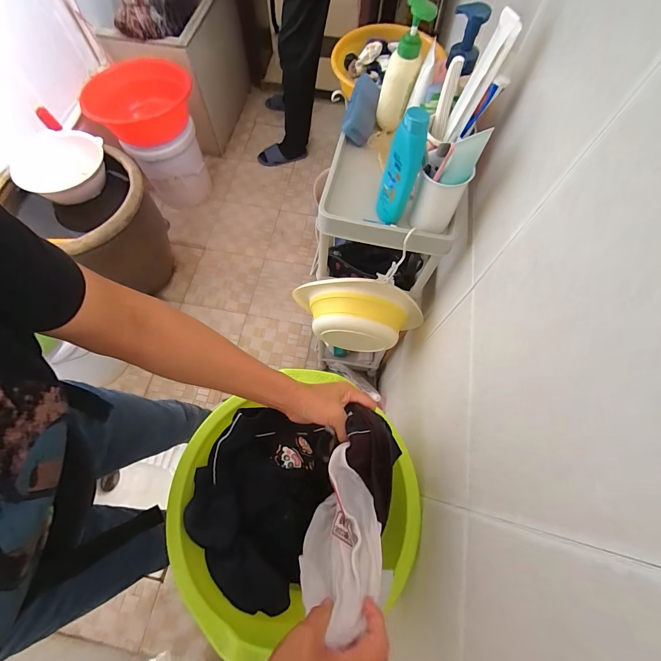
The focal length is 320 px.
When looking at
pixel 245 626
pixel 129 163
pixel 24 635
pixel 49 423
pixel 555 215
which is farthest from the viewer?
pixel 129 163

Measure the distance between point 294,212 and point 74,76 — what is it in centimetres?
101.9

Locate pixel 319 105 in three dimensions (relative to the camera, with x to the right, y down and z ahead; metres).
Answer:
(-0.075, -1.433, 2.060)

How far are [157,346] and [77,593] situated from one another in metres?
0.441

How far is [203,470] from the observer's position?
0.592 meters

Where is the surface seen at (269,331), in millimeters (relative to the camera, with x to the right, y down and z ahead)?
(-313, 6, 1655)

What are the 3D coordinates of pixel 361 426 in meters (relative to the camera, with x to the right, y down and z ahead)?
(0.041, 0.132, 0.443)

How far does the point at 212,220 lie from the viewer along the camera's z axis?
5.884 ft

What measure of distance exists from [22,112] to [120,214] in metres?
0.575

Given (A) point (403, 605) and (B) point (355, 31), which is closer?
(A) point (403, 605)

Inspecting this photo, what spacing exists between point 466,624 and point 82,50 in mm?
2105

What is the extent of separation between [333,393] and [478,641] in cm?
53.3

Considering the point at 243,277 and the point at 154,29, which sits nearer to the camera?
the point at 154,29

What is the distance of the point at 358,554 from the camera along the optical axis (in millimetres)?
422

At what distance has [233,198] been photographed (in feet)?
6.040

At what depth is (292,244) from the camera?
1.763 m

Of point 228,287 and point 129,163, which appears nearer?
point 129,163

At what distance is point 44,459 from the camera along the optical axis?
0.252 metres

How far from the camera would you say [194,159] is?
1516mm

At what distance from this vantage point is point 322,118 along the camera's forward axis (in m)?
2.073

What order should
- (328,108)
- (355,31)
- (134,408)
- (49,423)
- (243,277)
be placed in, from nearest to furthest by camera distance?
(49,423), (134,408), (355,31), (243,277), (328,108)

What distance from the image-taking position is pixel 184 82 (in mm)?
1349

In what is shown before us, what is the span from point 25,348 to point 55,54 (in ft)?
5.069
